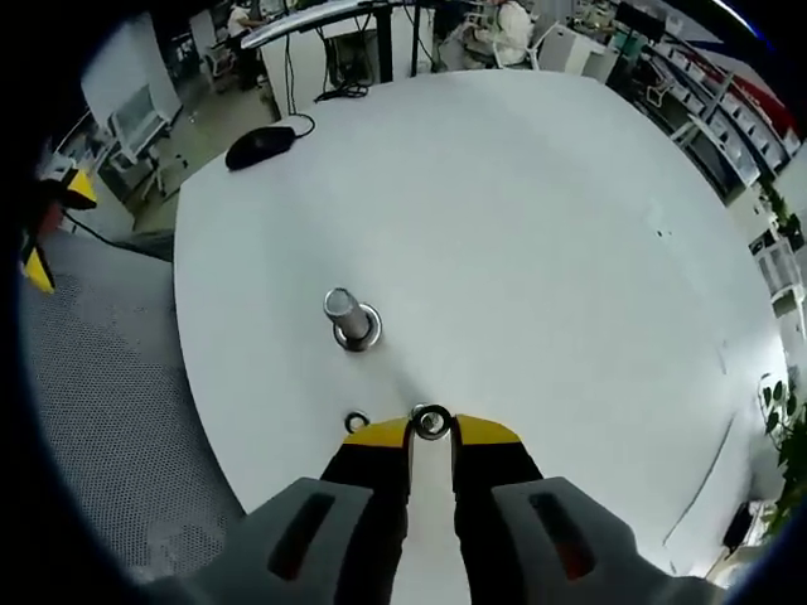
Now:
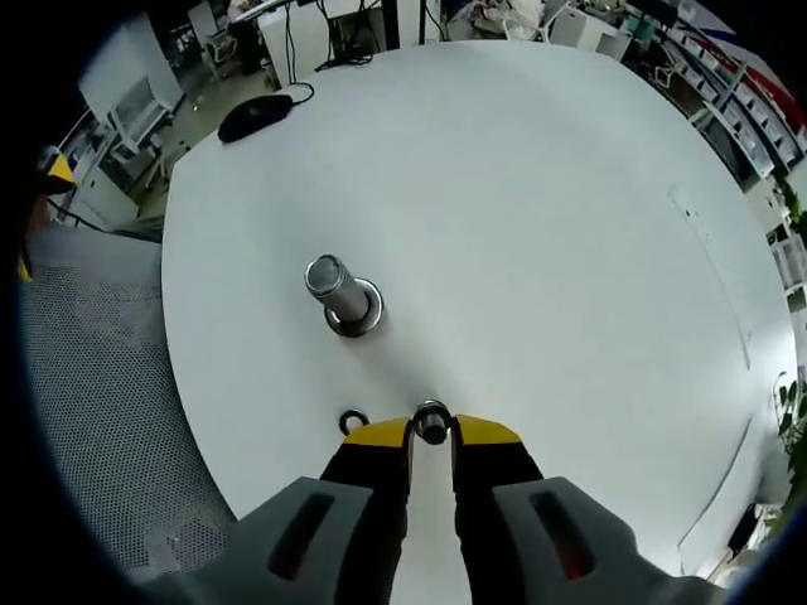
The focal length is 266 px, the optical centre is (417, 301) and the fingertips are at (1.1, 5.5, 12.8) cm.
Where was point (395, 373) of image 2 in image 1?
[394, 382]
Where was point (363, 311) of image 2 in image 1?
[365, 330]
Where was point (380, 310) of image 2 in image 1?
[379, 329]
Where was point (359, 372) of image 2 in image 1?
[362, 381]
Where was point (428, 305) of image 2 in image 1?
[421, 324]
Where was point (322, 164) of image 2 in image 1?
[323, 198]
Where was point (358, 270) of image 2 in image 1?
[360, 295]
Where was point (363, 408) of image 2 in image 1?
[365, 411]
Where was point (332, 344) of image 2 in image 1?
[336, 357]
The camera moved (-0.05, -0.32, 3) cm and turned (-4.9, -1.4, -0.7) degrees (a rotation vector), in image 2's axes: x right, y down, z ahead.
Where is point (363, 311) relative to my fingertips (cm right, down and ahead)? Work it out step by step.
In image 1: (365, 330)
Lens distortion: small
With the camera's turn undone = (365, 330) rotated by (4.9, 1.4, 0.7) degrees = (372, 306)
Disparity in x = 372 - 363 = 9 px, too small to triangulate
Estimated depth ≈ 15.7 cm
Right of the camera = (x - centre x) × depth / focal length = (363 - 417) × 15.7 / 266 = -3.2 cm
Down from the camera = (y - centre y) × depth / focal length = (311 - 301) × 15.7 / 266 = 0.6 cm
From the fingertips = (right, down, depth) - fingertips = (-3.2, 0.6, 15.7) - (1.1, 5.5, 12.8) = (-4.3, -4.9, 2.9) cm
Between the fingers? no
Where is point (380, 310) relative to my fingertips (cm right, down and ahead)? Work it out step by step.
In image 1: (379, 329)
Lens distortion: small
With the camera's turn undone = (379, 329) rotated by (4.9, 1.4, 0.7) degrees = (386, 306)
Disparity in x = 386 - 380 = 6 px, too small to triangulate
Estimated depth ≈ 16.8 cm
Right of the camera = (x - centre x) × depth / focal length = (380 - 417) × 16.8 / 266 = -2.3 cm
Down from the camera = (y - centre y) × depth / focal length = (310 - 301) × 16.8 / 266 = 0.6 cm
From the fingertips = (right, down, depth) - fingertips = (-2.3, 0.6, 16.8) - (1.1, 5.5, 12.8) = (-3.4, -4.9, 4.0) cm
Between the fingers? no
